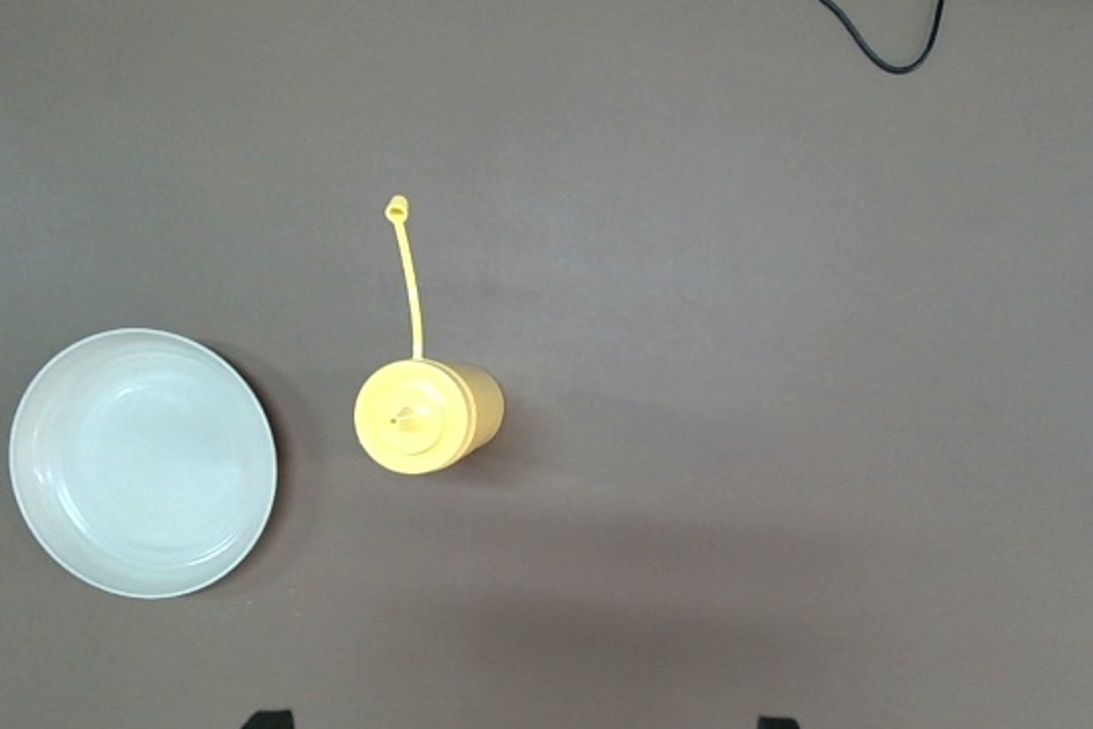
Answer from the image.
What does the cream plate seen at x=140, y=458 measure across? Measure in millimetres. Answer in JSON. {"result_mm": 197}
